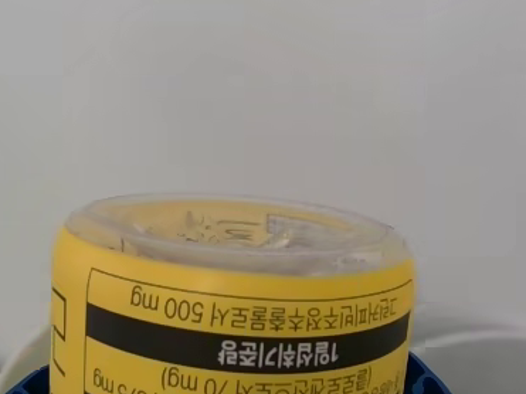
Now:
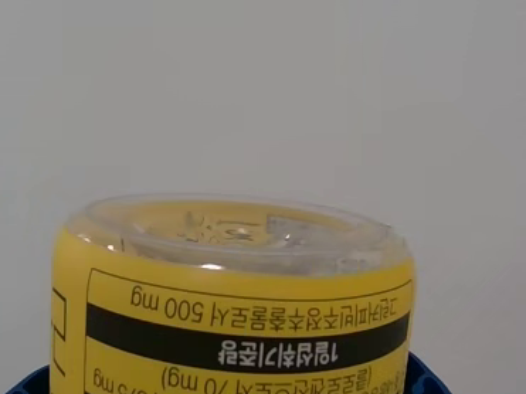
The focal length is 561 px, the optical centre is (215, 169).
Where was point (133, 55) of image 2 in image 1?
out of view
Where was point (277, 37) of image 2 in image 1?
out of view
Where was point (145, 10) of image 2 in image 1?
out of view
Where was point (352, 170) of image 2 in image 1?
out of view
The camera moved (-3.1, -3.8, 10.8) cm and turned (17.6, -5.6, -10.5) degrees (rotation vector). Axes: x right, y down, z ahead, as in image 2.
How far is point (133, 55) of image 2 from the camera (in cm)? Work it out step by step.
In image 1: out of view, so can't triangulate
Depth by eye ≈ 28.1 cm
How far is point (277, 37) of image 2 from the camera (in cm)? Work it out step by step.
In image 1: out of view, so can't triangulate
Depth by eye ≈ 24.4 cm
